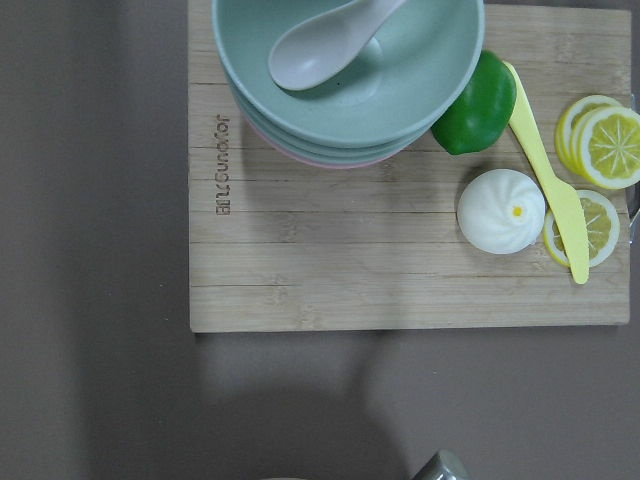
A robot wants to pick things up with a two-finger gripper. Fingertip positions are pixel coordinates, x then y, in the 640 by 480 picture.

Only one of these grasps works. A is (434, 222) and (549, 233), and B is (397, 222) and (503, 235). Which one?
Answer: A

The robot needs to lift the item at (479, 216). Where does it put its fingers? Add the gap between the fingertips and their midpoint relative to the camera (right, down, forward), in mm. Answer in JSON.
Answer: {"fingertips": [[490, 156], [498, 267]], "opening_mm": 80, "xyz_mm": [125, -19, 334]}

